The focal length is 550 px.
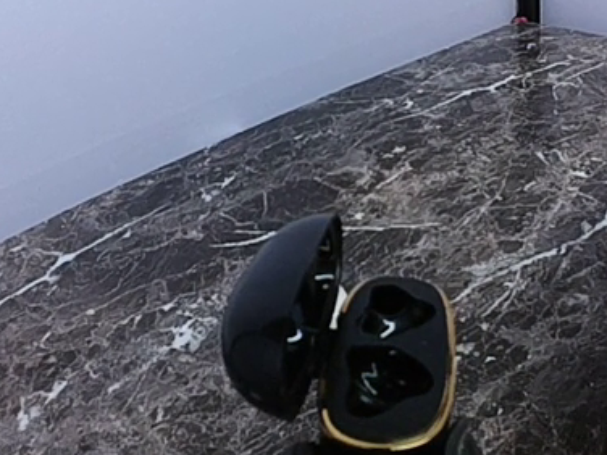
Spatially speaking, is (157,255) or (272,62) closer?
(157,255)

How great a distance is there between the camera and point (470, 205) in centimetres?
40.1

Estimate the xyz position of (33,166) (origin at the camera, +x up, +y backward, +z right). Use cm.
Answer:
(5.3, -49.9, -26.6)

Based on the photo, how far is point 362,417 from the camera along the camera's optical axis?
0.085 metres

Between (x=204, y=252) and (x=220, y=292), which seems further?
(x=204, y=252)

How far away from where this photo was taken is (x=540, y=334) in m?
0.285

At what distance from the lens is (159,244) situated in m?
0.432

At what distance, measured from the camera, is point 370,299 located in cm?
10.9

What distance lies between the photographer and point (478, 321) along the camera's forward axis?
0.304 metres

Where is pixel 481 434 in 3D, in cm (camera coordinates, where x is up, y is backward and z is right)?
(-10.1, -24.3, 8.2)

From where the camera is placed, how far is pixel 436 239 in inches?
14.83

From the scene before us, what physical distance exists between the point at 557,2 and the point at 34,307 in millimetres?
874

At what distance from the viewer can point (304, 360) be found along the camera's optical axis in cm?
9.0

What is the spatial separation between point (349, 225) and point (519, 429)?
8.21 inches

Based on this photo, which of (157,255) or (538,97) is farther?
(538,97)

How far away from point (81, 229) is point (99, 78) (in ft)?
0.494

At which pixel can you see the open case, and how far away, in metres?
(383,383), 0.093 metres

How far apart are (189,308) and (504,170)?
0.270 metres
